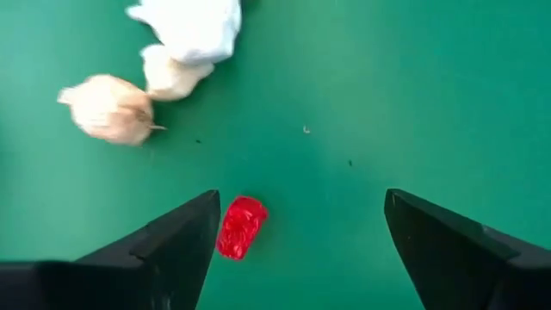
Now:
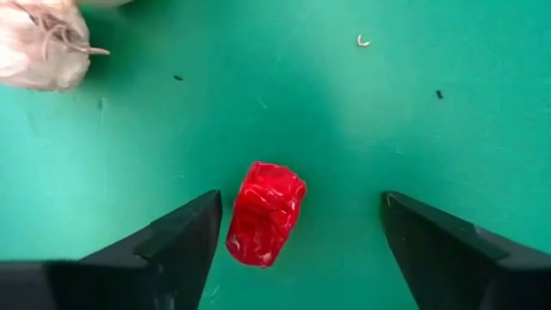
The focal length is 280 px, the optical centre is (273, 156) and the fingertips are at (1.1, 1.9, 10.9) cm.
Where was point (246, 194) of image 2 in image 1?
[230, 213]
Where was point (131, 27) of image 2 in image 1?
[177, 110]
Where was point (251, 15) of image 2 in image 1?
[245, 110]
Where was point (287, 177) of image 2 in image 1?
[256, 205]
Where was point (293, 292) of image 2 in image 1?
[256, 278]
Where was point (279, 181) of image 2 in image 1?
[251, 207]
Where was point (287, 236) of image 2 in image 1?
[252, 239]
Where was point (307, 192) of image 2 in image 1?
[269, 216]
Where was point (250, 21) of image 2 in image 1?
[244, 113]
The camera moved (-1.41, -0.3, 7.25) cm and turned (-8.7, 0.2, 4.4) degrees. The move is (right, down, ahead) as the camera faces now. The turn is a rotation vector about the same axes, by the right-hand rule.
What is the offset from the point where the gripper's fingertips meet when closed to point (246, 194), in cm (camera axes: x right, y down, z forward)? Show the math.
Match in image 1: (230, 213)
Lens distortion: small
With the camera's turn undone = (230, 213) rotated by (8.7, -0.2, -4.4) degrees = (233, 173)
Disparity in y = 173 - 194 = -21 px
Pixels from centre = 173 - 156 = 17 px
Depth = (focal length · move down - pixels from centre · move ahead) / disparity = (280 · (-0.3) - 17 · 7.25) / (-21) = (-84 - 123.25) / (-21) = -207.25 / (-21) = 9.9 cm
Right of the camera = (x - centre x) · depth / focal length = (246 - 273) · 9.9 / 280 = -1.0 cm
Down from the camera = (y - centre y) · depth / focal length = (194 - 156) · 9.9 / 280 = 1.3 cm
From the fingertips = (right, down, depth) - fingertips = (-1.0, 1.3, 9.9) - (1.1, 1.9, 10.9) = (-2.1, -0.6, -1.0) cm
Would closing now pinch that exact spot? maybe
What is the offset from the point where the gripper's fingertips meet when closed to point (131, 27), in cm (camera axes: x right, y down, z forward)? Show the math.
Match in image 1: (177, 110)
Lens distortion: small
With the camera's turn undone = (177, 110) rotated by (8.7, -0.2, -4.4) degrees = (167, 73)
Disparity in y = 73 - 27 = 46 px
Pixels from centre = 73 - 156 = -83 px
Depth = (focal length · move down - pixels from centre · move ahead) / disparity = (280 · (-0.3) - (-83) · 7.25) / 46 = (-84 - (-601.75)) / 46 = 517.75 / 46 = 11.3 cm
Right of the camera = (x - centre x) · depth / focal length = (131 - 273) · 11.3 / 280 = -5.7 cm
Down from the camera = (y - centre y) · depth / focal length = (27 - 156) · 11.3 / 280 = -5.2 cm
From the fingertips = (right, down, depth) - fingertips = (-5.7, -5.2, 11.3) - (1.1, 1.9, 10.9) = (-6.8, -7.1, 0.4) cm
Would closing now pinch that exact spot? no
